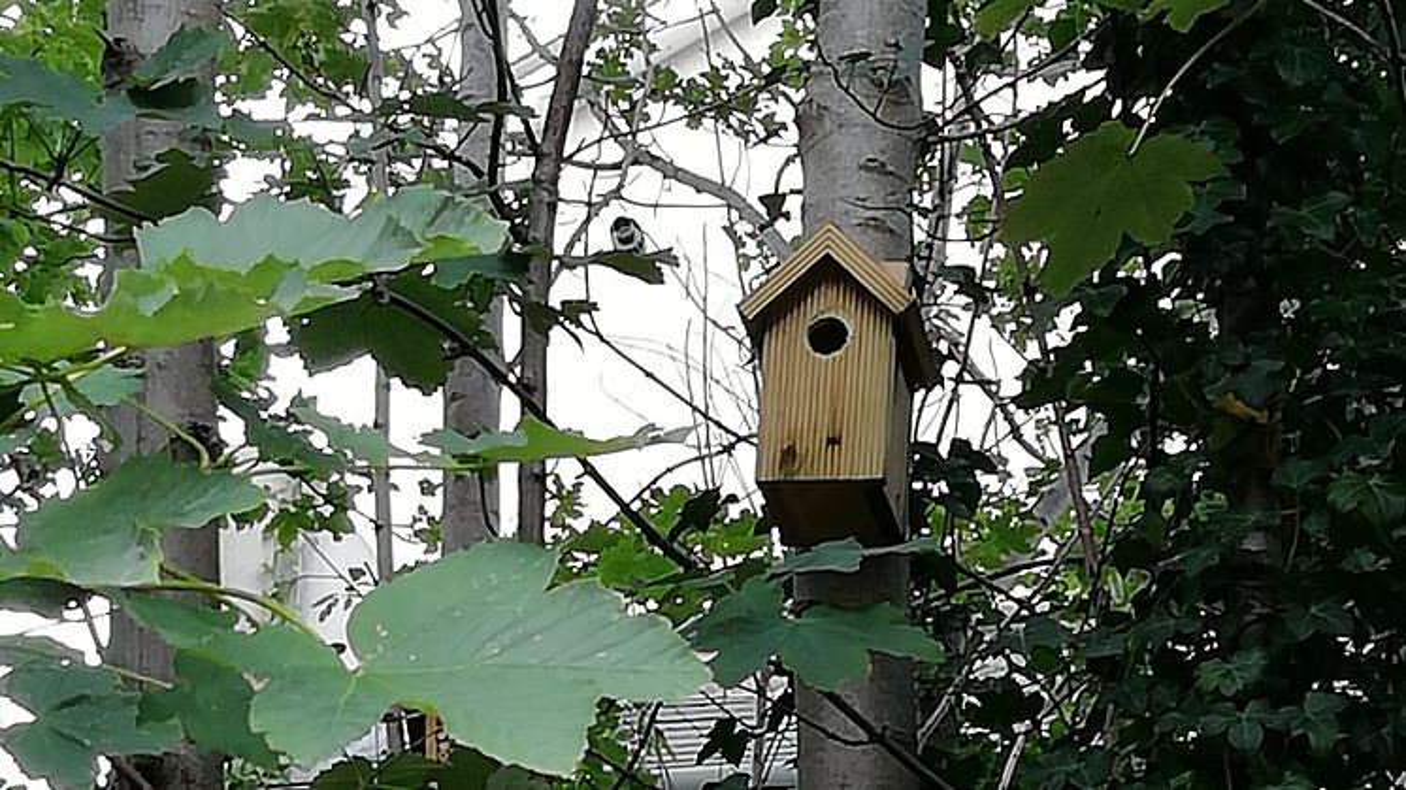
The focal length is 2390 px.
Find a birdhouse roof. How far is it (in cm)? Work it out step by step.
Pixel: (860, 276)
Edges: (779, 266), (926, 336)
Size in the image = sqrt((926 - 779)**2 + (336 - 266)**2) = 163 px
Real size ~ 13.2 cm
Depth = focal length * real size / size in the image = 2390 * 13.2 / 163 = 193.5 cm
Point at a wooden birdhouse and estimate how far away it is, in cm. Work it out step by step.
Pixel: (837, 393)
Edges: (833, 227), (837, 536)
Size in the image = sqrt((837 - 833)**2 + (536 - 227)**2) = 309 px
Real size ~ 24.9 cm
Depth = focal length * real size / size in the image = 2390 * 24.9 / 309 = 192.6 cm
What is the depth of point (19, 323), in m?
1.212
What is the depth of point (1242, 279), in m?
2.070
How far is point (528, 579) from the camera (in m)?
1.237
